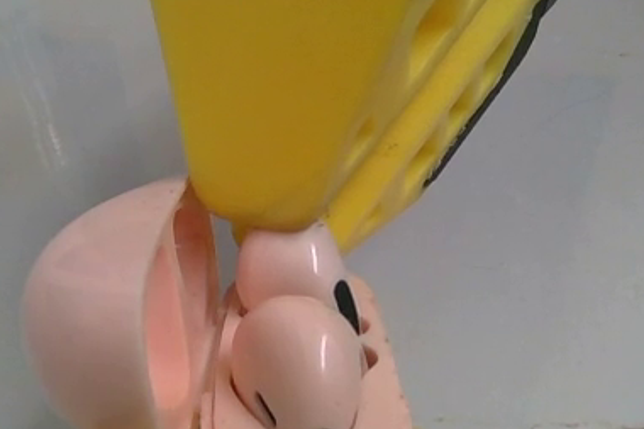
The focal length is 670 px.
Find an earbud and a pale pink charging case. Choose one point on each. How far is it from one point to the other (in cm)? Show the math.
Earbud: pixel (299, 356), depth ≈ 6.4 cm
Pale pink charging case: pixel (129, 323), depth ≈ 6.1 cm
Gap in the image plane ≈ 1.6 cm
Depth gap = 6.4 − 6.1 = 0.3 cm
Distance = √(gap in the image plane² + depth gap²) = √(1.6² + 0.3²) = 1.6 cm
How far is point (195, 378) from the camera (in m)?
0.072
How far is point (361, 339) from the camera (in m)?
0.074
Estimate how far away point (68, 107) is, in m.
0.351
